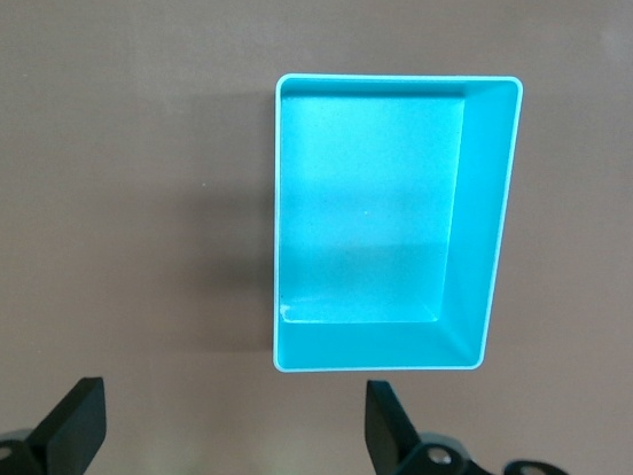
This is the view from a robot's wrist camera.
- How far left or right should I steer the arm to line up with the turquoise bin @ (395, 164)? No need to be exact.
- right 7 in
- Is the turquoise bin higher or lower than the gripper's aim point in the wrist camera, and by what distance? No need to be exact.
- up 4 in
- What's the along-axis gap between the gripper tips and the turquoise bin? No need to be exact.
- 15 in
